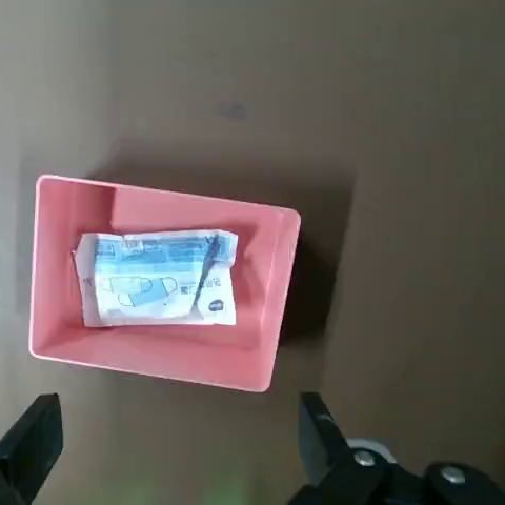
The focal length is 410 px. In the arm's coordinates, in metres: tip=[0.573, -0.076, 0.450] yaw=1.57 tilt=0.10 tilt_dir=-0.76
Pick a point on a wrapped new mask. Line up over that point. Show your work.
Wrapped new mask: pixel (157, 280)
Spot straight below the gripper: (220, 237)
Gap right in the image ≈ -0.090 m
Gap up in the image ≈ -0.061 m
Image right, in the arm's axes = (cos(yaw), sin(yaw)) = (cos(1.57), sin(1.57)) = (0.001, 1.000)
Image up, in the arm's axes = (-sin(yaw), cos(yaw)) = (-1.000, 0.001)
Move = gap right × image right + gap up × image up = -0.090 × (0.001, 1.000) + (-0.061) × (-1.000, 0.001) = (0.061, -0.090) m
Target = tip + move = (0.573, -0.076) + (0.061, -0.090) = (0.634, -0.166) m
Length of the move = √(0.061² + (-0.090)²) = 0.109 m
Lined up already (within 0.02 m)? 0.109 ≥ 0.02, so no
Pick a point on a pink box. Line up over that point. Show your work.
Pink box: pixel (153, 363)
Spot straight below the gripper: (220, 237)
Gap right in the image ≈ -0.090 m
Gap up in the image ≈ -0.165 m
Image right, in the arm's axes = (cos(yaw), sin(yaw)) = (cos(1.57), sin(1.57)) = (0.001, 1.000)
Image up, in the arm's axes = (-sin(yaw), cos(yaw)) = (-1.000, 0.001)
Move = gap right × image right + gap up × image up = -0.090 × (0.001, 1.000) + (-0.165) × (-1.000, 0.001) = (0.165, -0.090) m
Target = tip + move = (0.573, -0.076) + (0.165, -0.090) = (0.738, -0.166) m
Length of the move = √(0.165² + (-0.090)²) = 0.188 m
Lined up already (within 0.02 m)? 0.188 ≥ 0.02, so no
